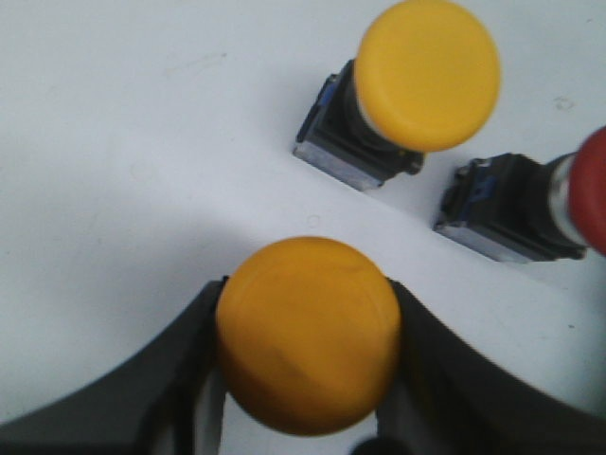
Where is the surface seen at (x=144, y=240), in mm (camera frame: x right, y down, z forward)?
(-58, 12, 170)

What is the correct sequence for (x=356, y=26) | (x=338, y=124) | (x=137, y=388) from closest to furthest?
(x=137, y=388), (x=338, y=124), (x=356, y=26)

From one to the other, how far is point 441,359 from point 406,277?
0.11m

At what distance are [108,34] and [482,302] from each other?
182 mm

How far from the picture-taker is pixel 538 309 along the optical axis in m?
0.20

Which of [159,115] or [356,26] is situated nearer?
[159,115]

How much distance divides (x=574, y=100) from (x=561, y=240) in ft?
0.33

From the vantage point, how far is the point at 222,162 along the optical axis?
17.9 cm

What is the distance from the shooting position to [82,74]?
172 millimetres

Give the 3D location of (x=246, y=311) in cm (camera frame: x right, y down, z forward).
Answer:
(-1.2, 2.2, 9.8)

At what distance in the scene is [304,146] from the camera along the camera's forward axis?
0.17 metres

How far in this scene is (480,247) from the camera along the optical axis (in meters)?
0.19

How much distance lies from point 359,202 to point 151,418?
0.450 ft

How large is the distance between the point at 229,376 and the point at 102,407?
36mm

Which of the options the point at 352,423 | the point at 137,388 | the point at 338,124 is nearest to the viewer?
the point at 137,388

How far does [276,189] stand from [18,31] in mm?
109

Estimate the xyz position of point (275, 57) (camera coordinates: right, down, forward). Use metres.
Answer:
(-0.012, -0.060, 0.188)

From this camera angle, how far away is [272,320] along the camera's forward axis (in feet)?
0.32

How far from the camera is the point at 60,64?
17.0cm

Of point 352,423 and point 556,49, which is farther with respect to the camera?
point 556,49

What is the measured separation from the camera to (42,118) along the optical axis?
0.17 m

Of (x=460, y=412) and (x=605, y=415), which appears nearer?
(x=460, y=412)

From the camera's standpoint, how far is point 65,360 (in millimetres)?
161
